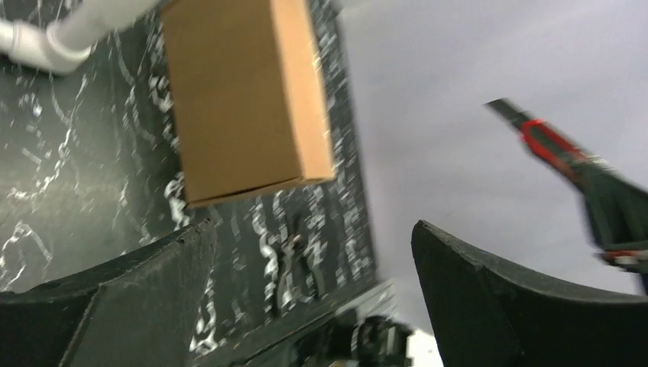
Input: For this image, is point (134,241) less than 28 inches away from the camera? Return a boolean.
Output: True
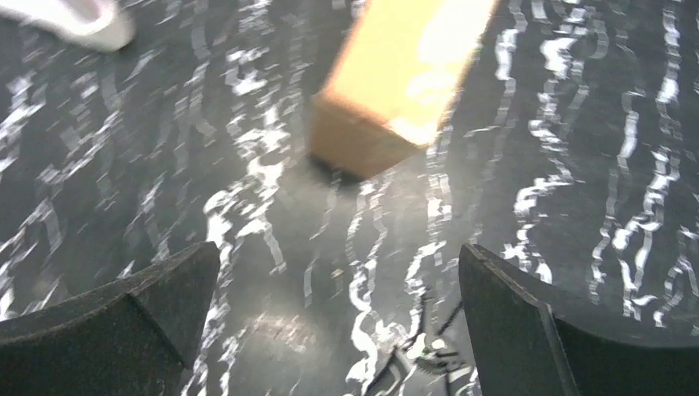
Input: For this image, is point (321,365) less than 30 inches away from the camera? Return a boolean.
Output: True
